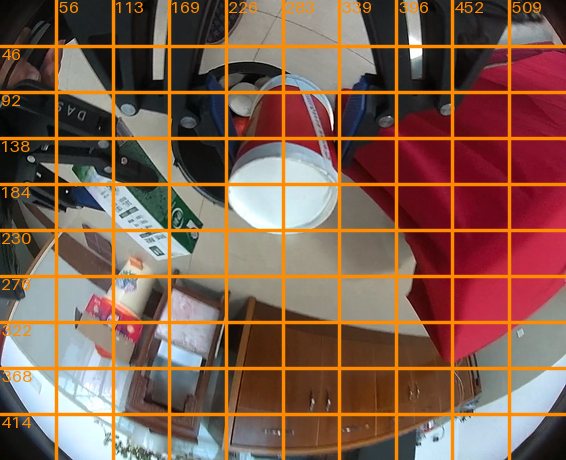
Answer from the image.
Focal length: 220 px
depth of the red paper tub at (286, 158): 3 inches
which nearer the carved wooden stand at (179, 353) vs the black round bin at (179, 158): the black round bin
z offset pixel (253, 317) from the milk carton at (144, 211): 31 inches
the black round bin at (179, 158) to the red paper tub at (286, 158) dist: 12 inches
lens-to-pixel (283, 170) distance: 3 inches
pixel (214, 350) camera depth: 30 inches
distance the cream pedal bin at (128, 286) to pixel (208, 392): 29 inches
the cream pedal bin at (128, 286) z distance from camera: 32 inches
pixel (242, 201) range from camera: 4 inches
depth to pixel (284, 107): 4 inches
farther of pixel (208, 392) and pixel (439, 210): pixel (208, 392)
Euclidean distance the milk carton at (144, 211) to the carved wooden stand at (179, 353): 40 inches
